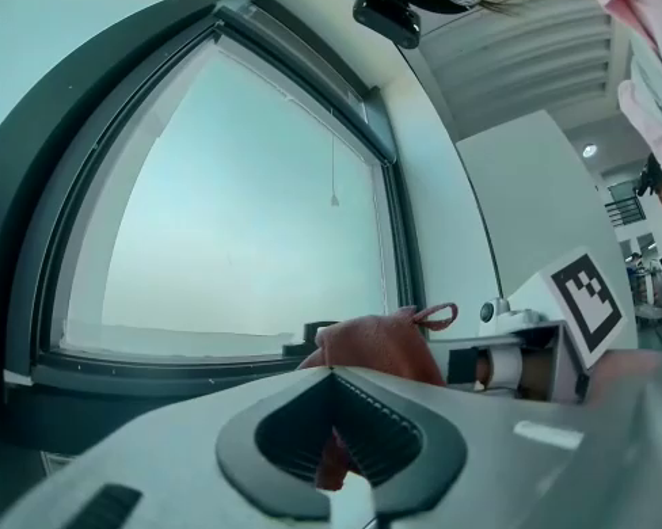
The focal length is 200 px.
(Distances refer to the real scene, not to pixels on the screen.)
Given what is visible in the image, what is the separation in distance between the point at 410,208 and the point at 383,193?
0.12 m

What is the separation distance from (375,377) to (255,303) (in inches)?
11.39

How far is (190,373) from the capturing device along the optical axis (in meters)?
0.19

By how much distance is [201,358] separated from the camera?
0.24 metres

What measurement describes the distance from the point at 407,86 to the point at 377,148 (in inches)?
26.50

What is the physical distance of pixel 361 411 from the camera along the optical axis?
8.0 cm

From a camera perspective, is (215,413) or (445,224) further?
(445,224)

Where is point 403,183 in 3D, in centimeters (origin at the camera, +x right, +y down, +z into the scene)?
(30.7, -34.2, 81.5)

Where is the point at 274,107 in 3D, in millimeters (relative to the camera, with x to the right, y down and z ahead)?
(-145, -413, 454)

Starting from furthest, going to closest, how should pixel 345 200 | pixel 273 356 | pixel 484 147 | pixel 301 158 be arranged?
pixel 484 147 → pixel 345 200 → pixel 301 158 → pixel 273 356

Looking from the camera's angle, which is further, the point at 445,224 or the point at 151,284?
the point at 445,224

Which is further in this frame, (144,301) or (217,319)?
(217,319)

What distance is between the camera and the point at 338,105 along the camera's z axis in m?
0.55

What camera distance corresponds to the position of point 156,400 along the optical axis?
0.486 ft

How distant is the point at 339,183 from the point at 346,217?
10.9 cm

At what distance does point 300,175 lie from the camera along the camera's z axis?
47.8 centimetres

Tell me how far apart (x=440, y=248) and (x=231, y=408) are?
0.80 metres

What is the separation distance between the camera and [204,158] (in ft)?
1.01

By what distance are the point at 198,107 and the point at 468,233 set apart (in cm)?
87.4

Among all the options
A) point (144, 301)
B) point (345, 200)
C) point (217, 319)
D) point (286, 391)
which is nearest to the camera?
point (286, 391)

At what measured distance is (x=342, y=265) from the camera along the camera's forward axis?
20.87 inches

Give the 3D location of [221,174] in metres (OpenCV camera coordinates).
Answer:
(-0.198, -0.166, 0.331)

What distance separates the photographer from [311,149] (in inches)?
20.79
